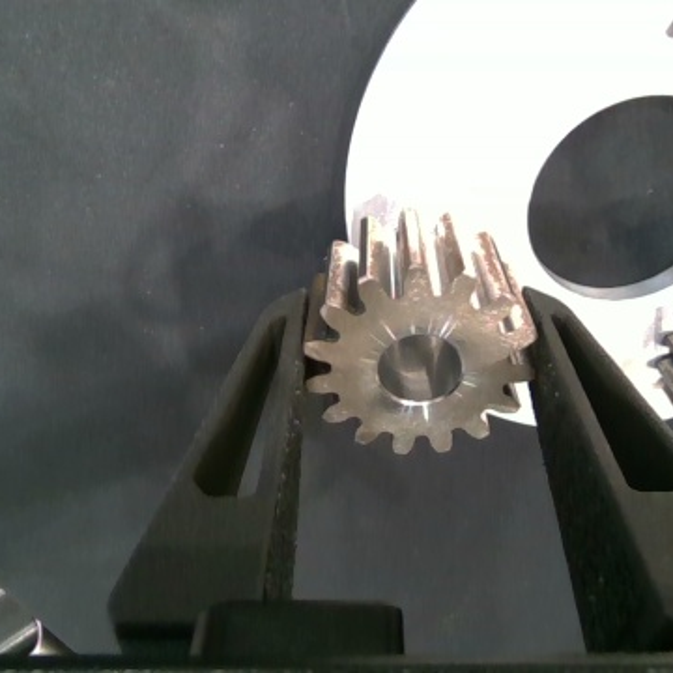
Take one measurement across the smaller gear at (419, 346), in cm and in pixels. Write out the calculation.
Real span ≈ 4.9 cm
Edge pixels: (403, 453), (439, 220)
Apparent span = sqrt((439 - 403)^2 + (453 - 220)^2) = 236 px
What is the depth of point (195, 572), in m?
0.068
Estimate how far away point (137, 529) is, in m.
0.223
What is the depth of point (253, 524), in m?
0.072
